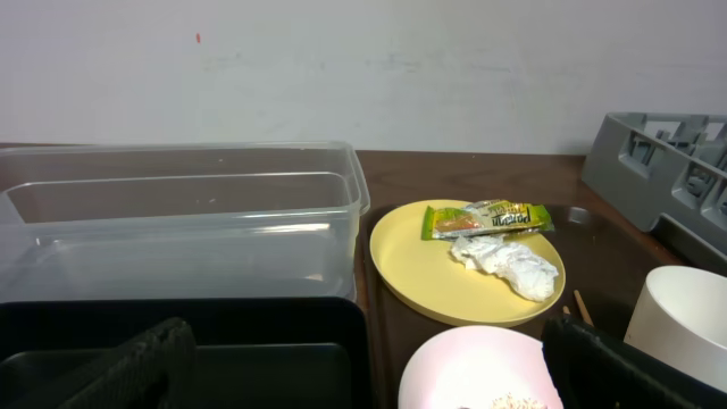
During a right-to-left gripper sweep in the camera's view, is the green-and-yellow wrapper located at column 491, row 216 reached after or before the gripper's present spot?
before
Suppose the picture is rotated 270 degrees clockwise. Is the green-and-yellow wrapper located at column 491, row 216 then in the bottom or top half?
top
